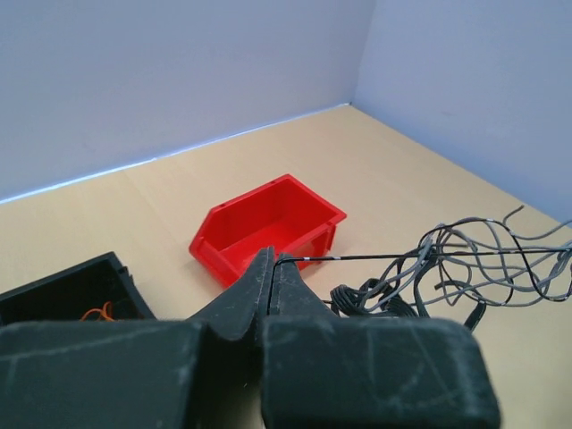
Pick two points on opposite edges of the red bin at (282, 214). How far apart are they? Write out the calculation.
True size ≈ 19.2 cm
Opposite edges: (200, 262), (329, 203)
Size in pixels = √((329 - 200)² + (262 - 203)²) = 142 px
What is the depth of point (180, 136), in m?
0.67
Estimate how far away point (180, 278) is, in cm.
46.5
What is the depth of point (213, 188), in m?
0.61
